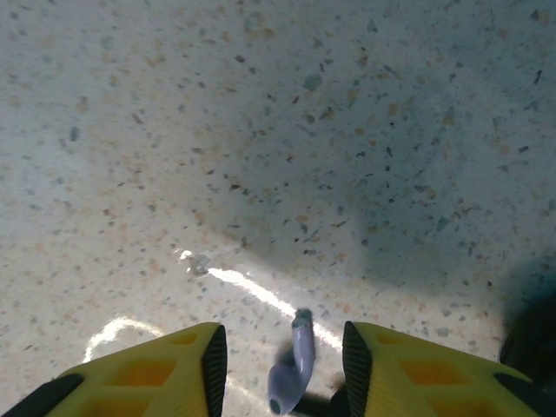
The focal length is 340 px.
The spot at pixel 221,163 lies at roughly 109 mm from the camera.
The spot at pixel 370,215 lies at roughly 102 mm from the camera.
The spot at pixel 407,77 lies at roughly 89 mm from the camera.
